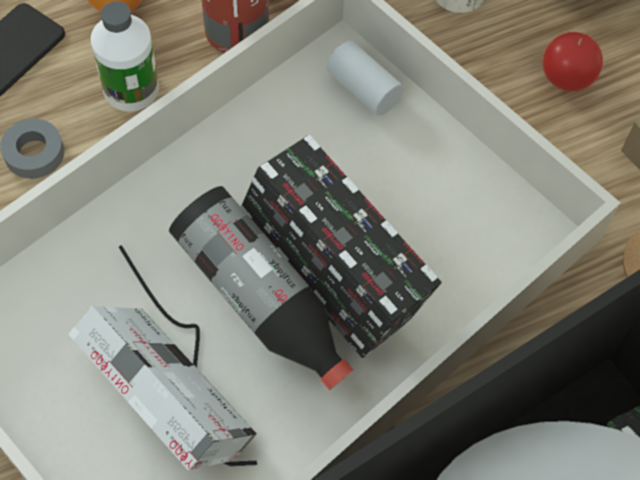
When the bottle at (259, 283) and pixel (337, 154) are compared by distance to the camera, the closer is the bottle at (259, 283).
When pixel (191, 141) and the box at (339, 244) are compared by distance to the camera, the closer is the box at (339, 244).
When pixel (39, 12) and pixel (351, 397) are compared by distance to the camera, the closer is pixel (351, 397).
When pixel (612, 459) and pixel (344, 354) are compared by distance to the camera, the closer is pixel (612, 459).
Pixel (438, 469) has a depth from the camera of 107.1 cm.
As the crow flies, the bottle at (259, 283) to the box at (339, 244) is 8.1 cm.
